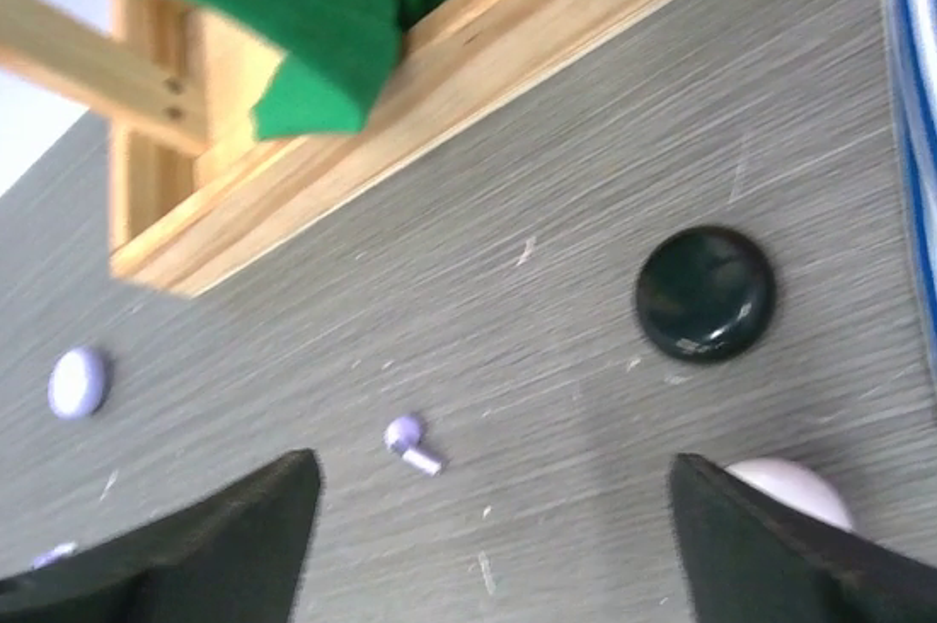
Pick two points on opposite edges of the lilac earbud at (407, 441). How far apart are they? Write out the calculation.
Real span ≈ 2.8 cm
Edges: (395, 419), (426, 474)
Span in the image = sqrt((426 - 395)^2 + (474 - 419)^2) = 63 px
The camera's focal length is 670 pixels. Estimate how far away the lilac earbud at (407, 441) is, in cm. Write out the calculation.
Depth = focal length * real span / span in the image = 670 * 2.8 / 63 = 29.8 cm
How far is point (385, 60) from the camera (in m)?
0.253
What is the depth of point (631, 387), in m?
0.252
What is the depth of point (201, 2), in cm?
18.5
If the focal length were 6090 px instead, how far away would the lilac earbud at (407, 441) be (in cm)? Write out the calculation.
Depth = focal length * real span / span in the image = 6090 * 2.8 / 63 = 270.7 cm
